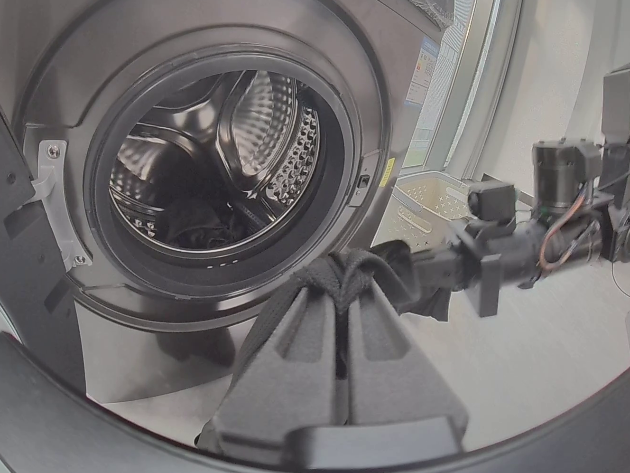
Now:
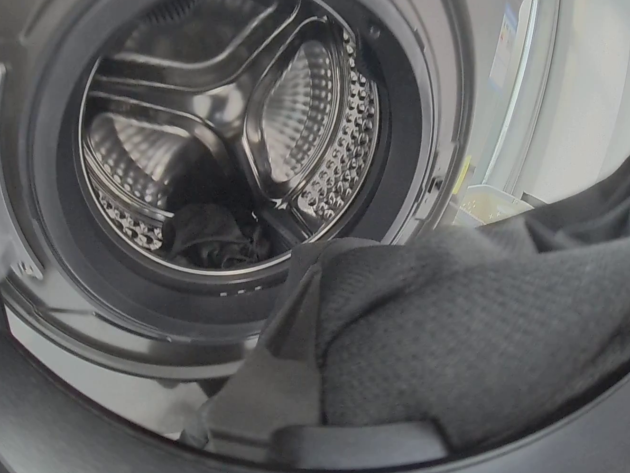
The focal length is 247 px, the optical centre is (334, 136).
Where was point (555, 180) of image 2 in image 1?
[512, 164]
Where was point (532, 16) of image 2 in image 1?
[495, 7]
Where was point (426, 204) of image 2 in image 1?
[358, 196]
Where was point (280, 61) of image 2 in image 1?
[244, 80]
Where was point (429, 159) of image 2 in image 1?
[354, 164]
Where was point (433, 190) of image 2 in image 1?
[362, 185]
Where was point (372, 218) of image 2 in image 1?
[314, 210]
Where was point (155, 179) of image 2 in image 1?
[143, 179]
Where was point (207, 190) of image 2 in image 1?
[188, 187]
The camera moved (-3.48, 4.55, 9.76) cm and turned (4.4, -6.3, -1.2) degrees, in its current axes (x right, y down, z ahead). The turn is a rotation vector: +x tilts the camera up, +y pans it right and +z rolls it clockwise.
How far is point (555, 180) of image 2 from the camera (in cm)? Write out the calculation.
Same point in image 1: (512, 164)
Lens distortion: too large to triangulate
Depth ≈ 167.6 cm
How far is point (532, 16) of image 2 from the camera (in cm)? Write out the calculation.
Same point in image 1: (495, 7)
Lens distortion: too large to triangulate
Depth ≈ 160.4 cm
